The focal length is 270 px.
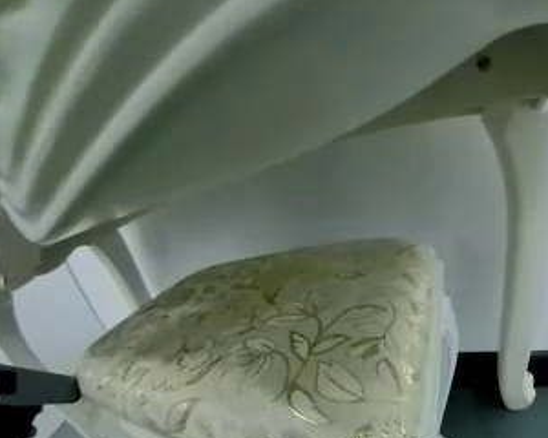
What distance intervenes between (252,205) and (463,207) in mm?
384

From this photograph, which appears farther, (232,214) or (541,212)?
(232,214)

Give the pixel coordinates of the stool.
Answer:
(273, 340)

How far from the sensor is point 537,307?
0.261 meters

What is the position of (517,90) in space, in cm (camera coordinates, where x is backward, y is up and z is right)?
(-20.2, 14.2, 21.3)

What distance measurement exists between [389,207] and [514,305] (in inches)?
9.83

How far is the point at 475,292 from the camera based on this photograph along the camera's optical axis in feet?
1.254

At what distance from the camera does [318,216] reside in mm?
508

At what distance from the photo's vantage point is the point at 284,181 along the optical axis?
52.6 centimetres

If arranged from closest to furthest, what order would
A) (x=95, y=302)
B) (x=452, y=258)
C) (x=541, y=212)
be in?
(x=541, y=212), (x=452, y=258), (x=95, y=302)

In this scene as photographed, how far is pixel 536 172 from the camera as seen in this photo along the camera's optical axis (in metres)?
0.234

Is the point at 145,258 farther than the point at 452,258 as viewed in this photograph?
Yes

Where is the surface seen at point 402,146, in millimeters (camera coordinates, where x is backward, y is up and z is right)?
(-405, 119, 188)

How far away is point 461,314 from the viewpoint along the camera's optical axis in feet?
1.318

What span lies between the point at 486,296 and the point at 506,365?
12.8cm

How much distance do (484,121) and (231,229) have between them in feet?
1.631

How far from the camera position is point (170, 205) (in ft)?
2.259

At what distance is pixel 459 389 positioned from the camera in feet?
1.334
